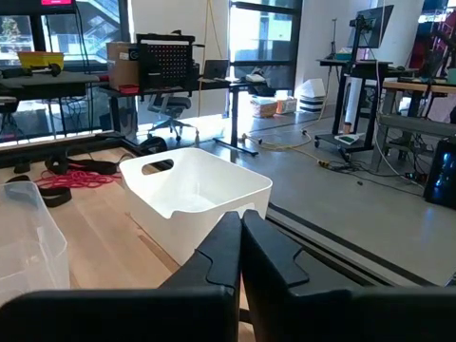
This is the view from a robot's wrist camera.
In the left-right direction, the white basket seen at [181, 198] is displaced from the claw by 2.6 in left.
The white basket seen at [181, 198] lies ahead of the gripper tips, along the gripper axis, by 14.6 in.
